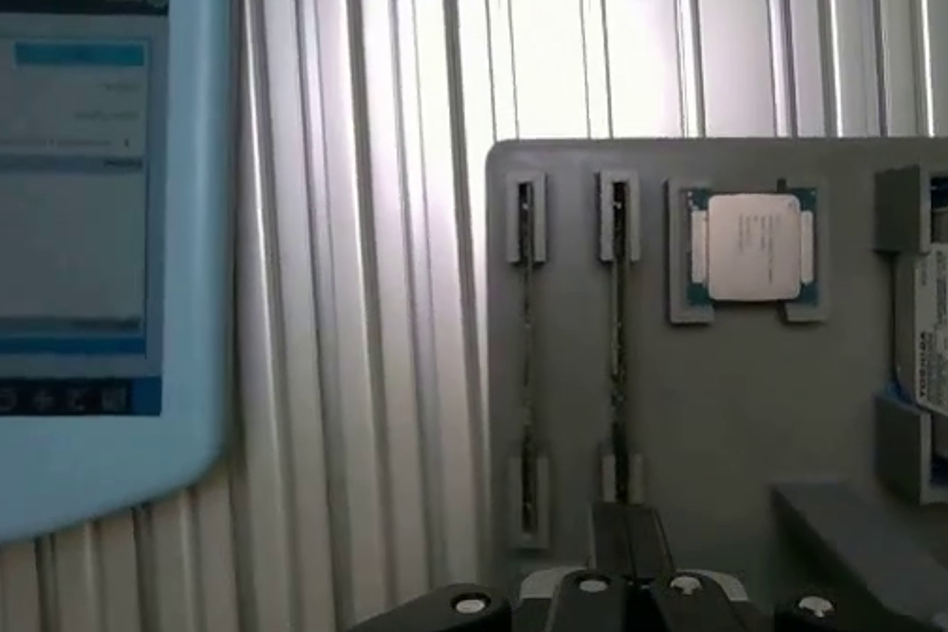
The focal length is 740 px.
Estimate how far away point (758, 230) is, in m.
0.29
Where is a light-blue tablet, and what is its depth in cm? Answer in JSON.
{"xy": [100, 42], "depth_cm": 27.9}
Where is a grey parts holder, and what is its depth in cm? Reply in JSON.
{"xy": [751, 397], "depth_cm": 30.7}
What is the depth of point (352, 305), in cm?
31.2
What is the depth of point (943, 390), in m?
0.27
